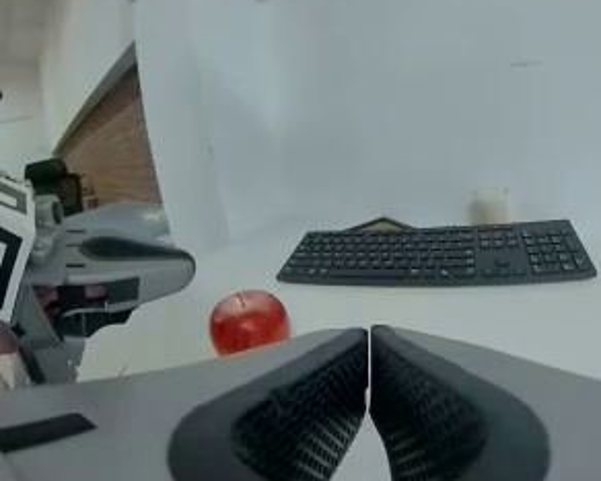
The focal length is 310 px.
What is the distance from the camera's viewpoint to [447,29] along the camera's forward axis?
39.6cm

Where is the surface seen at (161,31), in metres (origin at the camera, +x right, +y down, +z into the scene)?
(-0.384, -0.512, 0.676)

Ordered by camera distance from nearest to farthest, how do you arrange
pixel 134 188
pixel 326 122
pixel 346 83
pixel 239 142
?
pixel 346 83, pixel 326 122, pixel 239 142, pixel 134 188

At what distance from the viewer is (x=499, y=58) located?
363mm

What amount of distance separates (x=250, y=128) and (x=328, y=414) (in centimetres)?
71.2

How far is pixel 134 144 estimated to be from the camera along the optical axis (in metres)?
1.607

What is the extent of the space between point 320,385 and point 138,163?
6.093 ft

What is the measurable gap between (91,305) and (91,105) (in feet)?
7.576

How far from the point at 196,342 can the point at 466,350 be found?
1.305ft

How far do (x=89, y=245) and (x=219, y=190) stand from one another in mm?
466

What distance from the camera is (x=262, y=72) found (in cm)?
70.3

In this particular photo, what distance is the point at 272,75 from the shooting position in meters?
0.702

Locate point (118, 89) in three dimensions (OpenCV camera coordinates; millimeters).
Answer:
(-1068, -793, 1556)

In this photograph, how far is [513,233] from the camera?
38.9cm

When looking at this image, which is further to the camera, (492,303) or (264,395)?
(492,303)

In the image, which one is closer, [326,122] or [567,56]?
[567,56]

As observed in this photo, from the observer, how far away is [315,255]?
51.0cm

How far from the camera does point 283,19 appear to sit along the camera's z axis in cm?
61.4

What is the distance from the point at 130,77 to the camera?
1.389 m

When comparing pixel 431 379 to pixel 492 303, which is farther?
pixel 492 303

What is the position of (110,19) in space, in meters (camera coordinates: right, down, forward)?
(-0.925, -0.937, 1.126)

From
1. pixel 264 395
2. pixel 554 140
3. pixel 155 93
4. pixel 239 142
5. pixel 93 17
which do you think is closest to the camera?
pixel 264 395

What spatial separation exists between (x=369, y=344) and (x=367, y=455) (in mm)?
179
